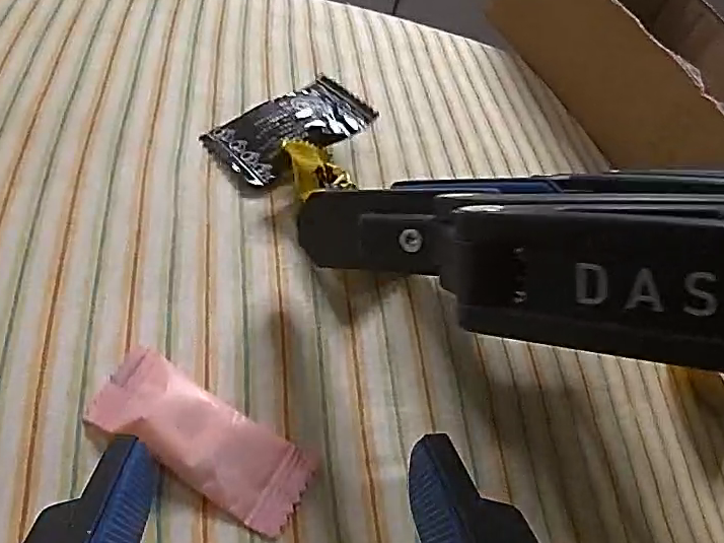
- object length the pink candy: 48 millimeters.
